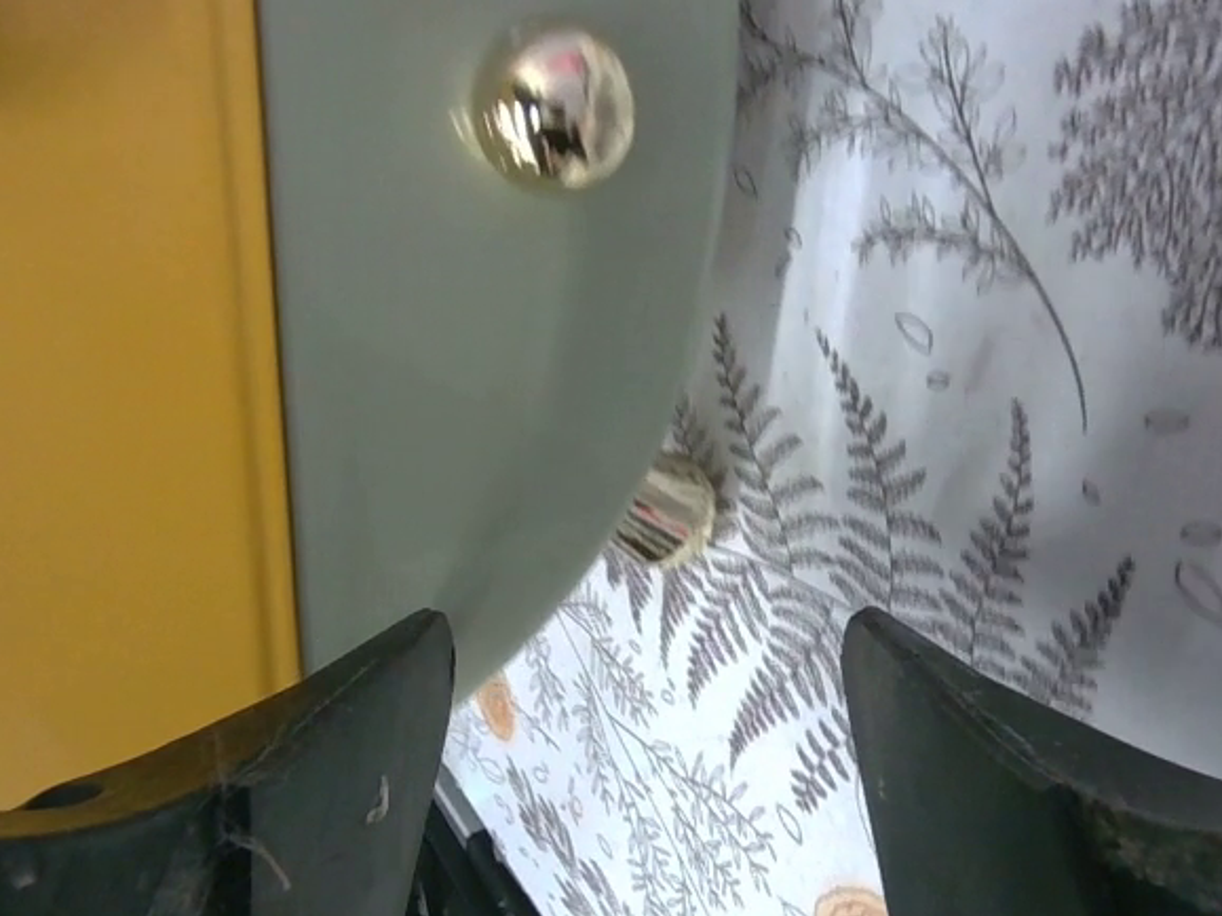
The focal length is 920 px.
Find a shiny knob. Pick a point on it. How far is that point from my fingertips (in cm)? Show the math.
Where the fingertips would meet: pixel (645, 629), depth ≈ 14.9 cm
Shiny knob: pixel (551, 115), depth ≈ 12.3 cm
Forward = object depth − fingertip depth = 12.3 − 14.9 = -2.6 cm
Right of the fingertips ≈ -1.3 cm
Down from the fingertips ≈ -7.3 cm
Total distance = √(forward² + right² + down²) = √((-2.6)² + (-1.3)² + (-7.3)²) = 7.9 cm
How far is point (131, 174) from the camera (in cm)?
11.0
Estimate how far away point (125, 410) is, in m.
0.118
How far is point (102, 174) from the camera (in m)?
0.109
